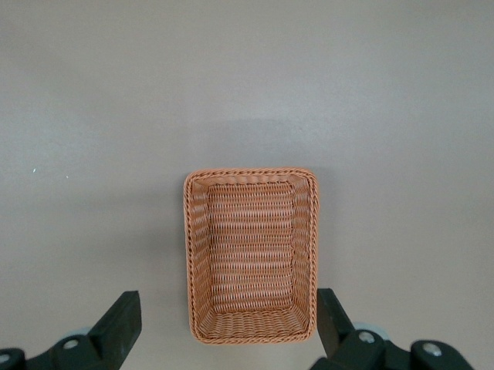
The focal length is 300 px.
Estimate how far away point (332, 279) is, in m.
0.621
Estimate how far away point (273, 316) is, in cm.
60.9
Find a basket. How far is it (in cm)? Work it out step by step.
Pixel: (251, 217)
Endpoints: (250, 169), (254, 342)
Apparent size = √((254 − 250)² + (342 − 169)²) = 173 px
Physical size ≈ 33.1 cm
Distance from the camera = focal length × physical size ÷ apparent size = 300 × 33.1 ÷ 173 = 57.4 cm
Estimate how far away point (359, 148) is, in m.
0.587
